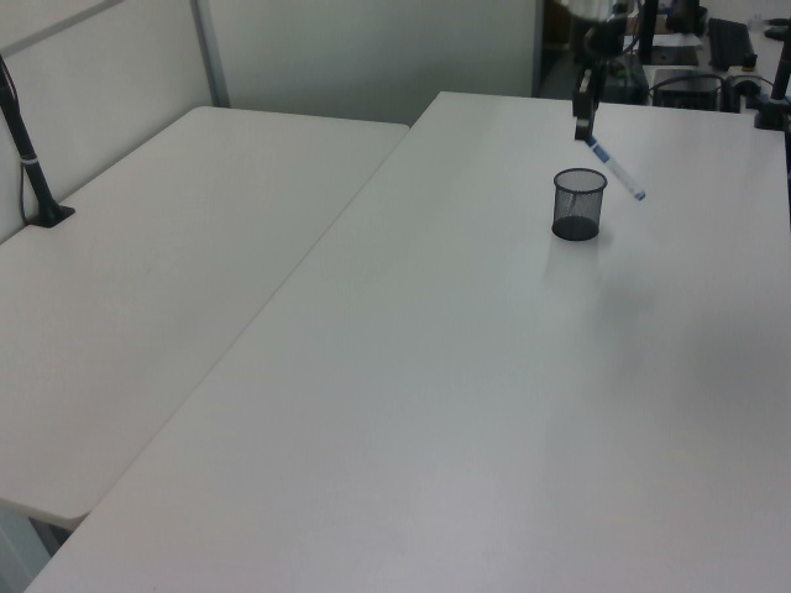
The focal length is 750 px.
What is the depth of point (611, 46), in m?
1.021
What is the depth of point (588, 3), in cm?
98.7
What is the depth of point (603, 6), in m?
0.983
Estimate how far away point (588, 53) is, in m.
1.028
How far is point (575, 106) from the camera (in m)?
1.063
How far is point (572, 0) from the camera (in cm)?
100.7
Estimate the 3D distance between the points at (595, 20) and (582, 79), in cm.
7.8
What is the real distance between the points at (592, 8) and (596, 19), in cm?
2.1
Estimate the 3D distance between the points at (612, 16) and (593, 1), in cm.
3.2
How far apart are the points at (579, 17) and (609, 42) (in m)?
0.055
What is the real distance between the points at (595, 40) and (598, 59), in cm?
2.8
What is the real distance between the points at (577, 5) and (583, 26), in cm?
2.9
